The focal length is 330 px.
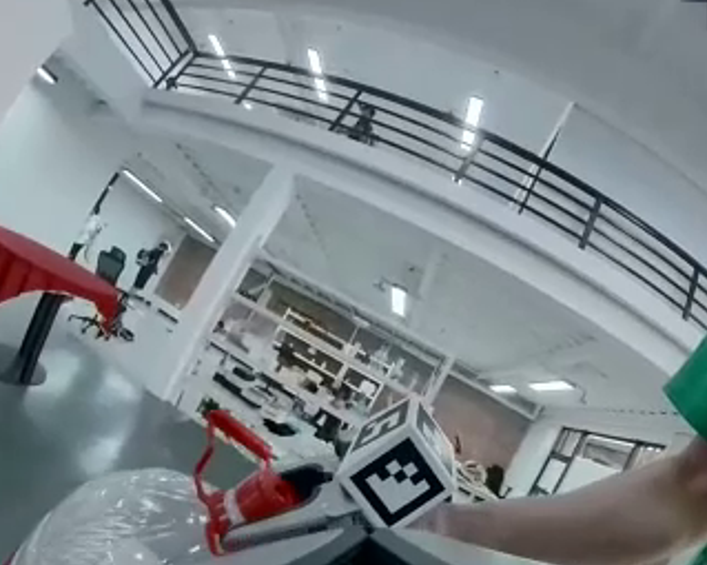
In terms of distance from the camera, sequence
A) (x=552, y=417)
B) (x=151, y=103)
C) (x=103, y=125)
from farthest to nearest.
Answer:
(x=552, y=417), (x=103, y=125), (x=151, y=103)

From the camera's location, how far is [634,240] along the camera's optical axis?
2.834m

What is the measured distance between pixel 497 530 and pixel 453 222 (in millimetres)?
2738

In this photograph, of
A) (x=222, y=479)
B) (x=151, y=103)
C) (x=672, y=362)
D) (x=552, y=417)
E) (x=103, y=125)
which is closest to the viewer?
(x=222, y=479)

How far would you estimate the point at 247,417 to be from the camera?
2691 mm

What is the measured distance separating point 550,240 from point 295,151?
2.356 m

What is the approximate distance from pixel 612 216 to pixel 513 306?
1.453m

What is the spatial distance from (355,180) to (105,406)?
8.842ft

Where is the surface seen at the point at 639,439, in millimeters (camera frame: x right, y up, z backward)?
(4334, -2109, -3677)

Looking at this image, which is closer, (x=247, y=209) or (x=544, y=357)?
(x=247, y=209)

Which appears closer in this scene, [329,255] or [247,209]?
[247,209]

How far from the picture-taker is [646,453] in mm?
3538

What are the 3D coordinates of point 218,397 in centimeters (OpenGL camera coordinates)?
(-125.7, -101.0, -283.6)

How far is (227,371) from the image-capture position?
3.024m

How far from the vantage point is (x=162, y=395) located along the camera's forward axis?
2.614 metres

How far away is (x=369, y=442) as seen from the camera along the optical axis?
0.744 feet

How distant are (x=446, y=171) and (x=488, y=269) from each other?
108.3 centimetres

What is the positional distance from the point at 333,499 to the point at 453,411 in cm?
727.7

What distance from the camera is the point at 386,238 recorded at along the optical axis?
13.501 feet

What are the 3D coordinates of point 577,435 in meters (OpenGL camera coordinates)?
(4.610, -2.900, -5.515)

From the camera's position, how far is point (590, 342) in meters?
3.248

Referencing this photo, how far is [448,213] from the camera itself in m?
2.800

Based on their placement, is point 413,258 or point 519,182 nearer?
point 519,182
